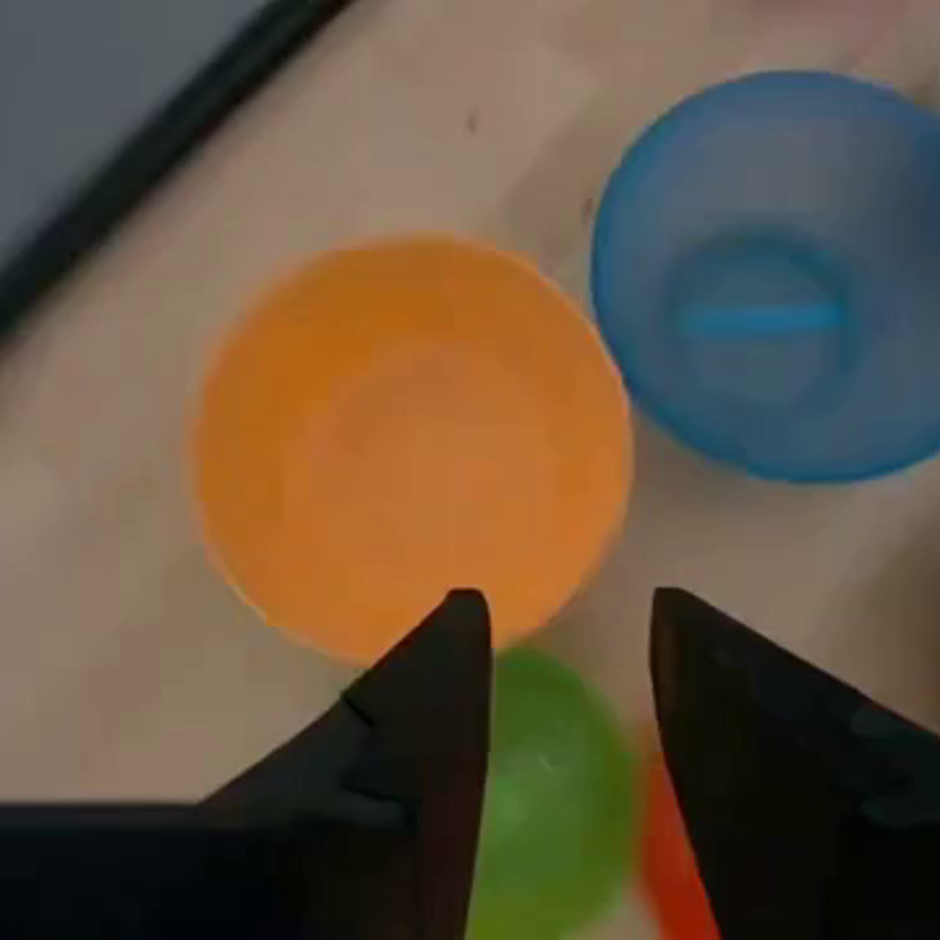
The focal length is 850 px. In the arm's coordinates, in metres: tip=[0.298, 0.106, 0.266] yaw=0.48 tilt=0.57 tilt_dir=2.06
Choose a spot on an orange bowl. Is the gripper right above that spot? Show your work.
Orange bowl: at (411, 447)
Going straight down, the gripper lands at: (530, 656)
Error right in the picture ~ -0.053 m
Error up in the picture ~ 0.091 m
Picture right, in the arm's axes = (cos(yaw), sin(yaw)) = (cos(0.48), sin(0.48)) = (0.887, 0.462)
Picture up, in the arm's axes = (-sin(yaw), cos(yaw)) = (-0.462, 0.887)
Move = error right * picture right + error up * picture up = -0.053 * (0.887, 0.462) + 0.091 * (-0.462, 0.887) = (-0.089, 0.056) m
Goal = tip + move = (0.298, 0.106) + (-0.089, 0.056) = (0.209, 0.162) m
Distance to move = sqrt((-0.089)**2 + 0.056**2) = 0.105 m
Lined up (within 0.02 m)? 0.105 >= 0.02, so no
